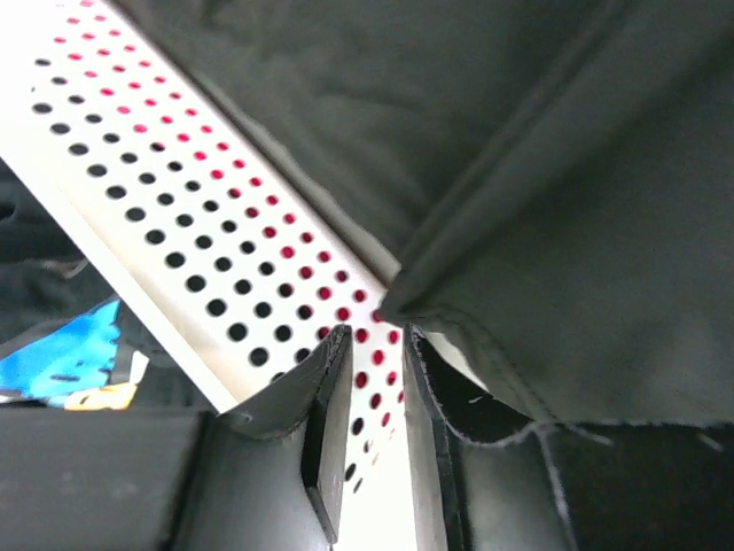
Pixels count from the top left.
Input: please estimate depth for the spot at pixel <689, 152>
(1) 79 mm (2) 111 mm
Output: (1)
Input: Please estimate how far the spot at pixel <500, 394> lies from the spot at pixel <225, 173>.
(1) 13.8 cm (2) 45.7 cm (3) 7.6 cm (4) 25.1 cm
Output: (1)
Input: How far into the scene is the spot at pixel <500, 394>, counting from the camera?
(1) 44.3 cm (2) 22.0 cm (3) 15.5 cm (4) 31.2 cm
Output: (3)
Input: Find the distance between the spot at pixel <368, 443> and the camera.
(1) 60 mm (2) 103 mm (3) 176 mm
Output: (3)
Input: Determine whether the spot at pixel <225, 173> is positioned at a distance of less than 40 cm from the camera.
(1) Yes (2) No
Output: (1)
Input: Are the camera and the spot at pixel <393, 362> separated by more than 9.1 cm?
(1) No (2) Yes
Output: (2)
